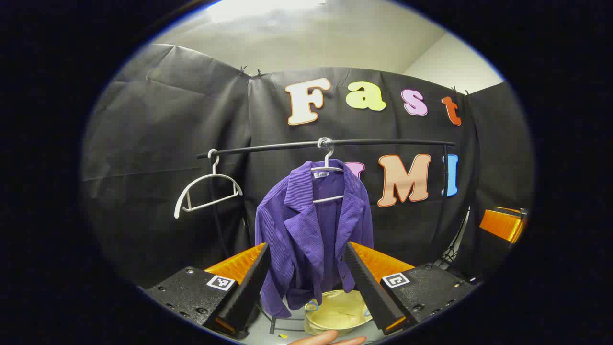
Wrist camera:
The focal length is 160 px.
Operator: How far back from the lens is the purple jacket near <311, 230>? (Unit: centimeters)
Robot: 31.6 cm
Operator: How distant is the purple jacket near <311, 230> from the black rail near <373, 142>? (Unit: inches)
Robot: 12.1 in
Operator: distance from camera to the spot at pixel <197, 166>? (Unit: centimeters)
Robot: 49.0 cm
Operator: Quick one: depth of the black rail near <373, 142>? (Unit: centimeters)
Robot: 39.1 cm
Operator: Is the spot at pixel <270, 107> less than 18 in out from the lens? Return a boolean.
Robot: false
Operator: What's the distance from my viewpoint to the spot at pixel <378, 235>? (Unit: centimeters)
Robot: 70.5 cm
